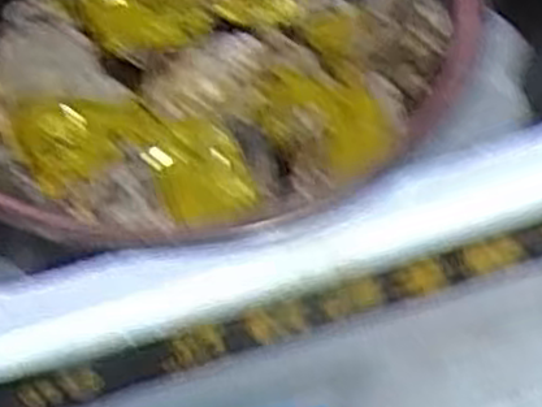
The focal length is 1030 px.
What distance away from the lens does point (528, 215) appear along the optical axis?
1.625ft

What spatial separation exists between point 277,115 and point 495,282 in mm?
152

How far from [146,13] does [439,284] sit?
234 millimetres

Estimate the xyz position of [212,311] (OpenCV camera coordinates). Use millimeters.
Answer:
(-26, 48, 462)

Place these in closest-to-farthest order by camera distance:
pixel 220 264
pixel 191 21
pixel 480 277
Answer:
pixel 220 264 < pixel 480 277 < pixel 191 21

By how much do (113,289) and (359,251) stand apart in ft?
0.373

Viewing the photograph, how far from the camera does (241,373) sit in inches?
20.05

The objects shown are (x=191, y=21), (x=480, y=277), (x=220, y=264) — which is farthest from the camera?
(x=191, y=21)

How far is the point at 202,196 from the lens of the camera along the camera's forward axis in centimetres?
54.4

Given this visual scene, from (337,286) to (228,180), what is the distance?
0.101m

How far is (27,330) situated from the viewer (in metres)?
0.450

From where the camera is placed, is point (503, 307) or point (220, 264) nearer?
point (220, 264)

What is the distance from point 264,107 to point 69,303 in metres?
0.180

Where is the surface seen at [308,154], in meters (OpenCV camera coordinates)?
(0.019, -0.025, 0.515)

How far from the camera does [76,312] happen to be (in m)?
0.455

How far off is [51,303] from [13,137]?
187mm

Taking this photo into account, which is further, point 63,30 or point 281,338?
point 63,30

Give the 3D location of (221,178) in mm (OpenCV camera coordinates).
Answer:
(-26, -13, 546)

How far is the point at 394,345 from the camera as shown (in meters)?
0.538

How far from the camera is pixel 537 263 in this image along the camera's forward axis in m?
0.536

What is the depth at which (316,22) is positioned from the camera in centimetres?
63.2

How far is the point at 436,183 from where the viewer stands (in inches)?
19.40

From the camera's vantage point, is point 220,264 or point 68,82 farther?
point 68,82
